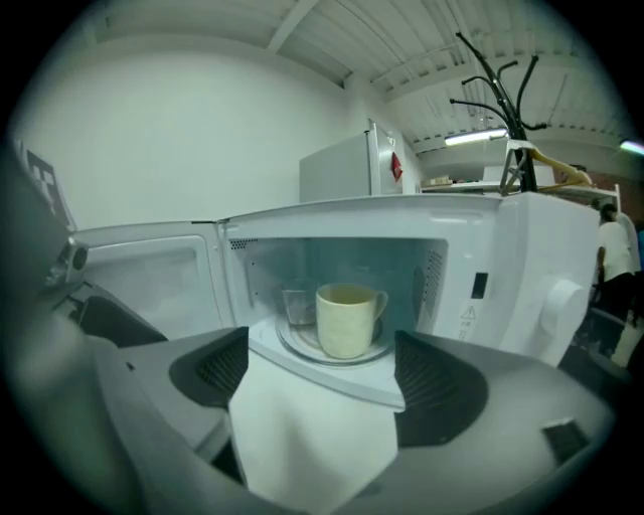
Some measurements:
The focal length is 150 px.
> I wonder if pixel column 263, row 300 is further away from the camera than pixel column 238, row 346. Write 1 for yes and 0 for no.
1
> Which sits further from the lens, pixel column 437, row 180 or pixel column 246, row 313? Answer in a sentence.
Pixel column 437, row 180 sits farther back.
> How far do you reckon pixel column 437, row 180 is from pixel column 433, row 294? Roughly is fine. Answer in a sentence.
They're about 330 centimeters apart.
